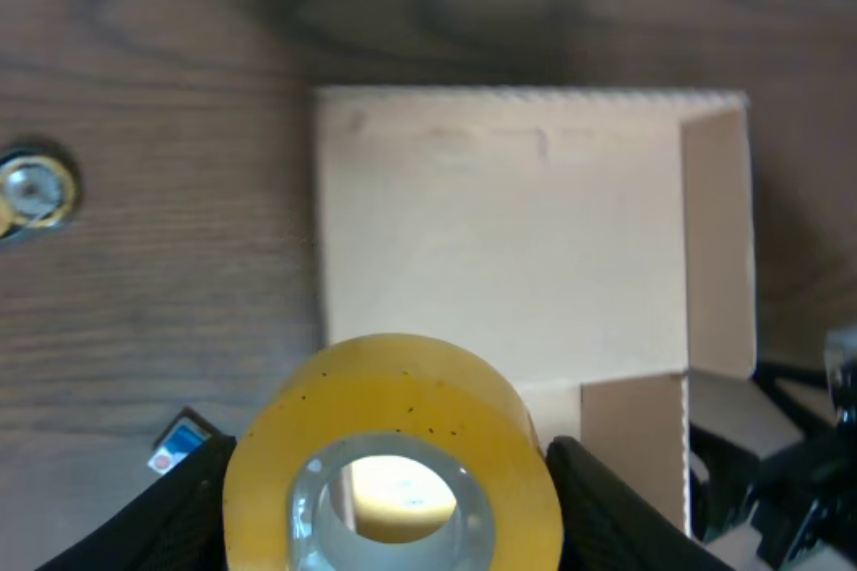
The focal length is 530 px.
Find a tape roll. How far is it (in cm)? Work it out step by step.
Pixel: (395, 394)
Opposite edges: (236, 452), (539, 452)
Apparent span = 539 - 236 = 303 px
True span: about 4.5 cm
Distance = focal length * true span / apparent span = 530 * 4.5 / 303 = 7.9 cm
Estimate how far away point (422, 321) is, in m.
0.25
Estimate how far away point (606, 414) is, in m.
0.35
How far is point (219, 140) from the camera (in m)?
0.32
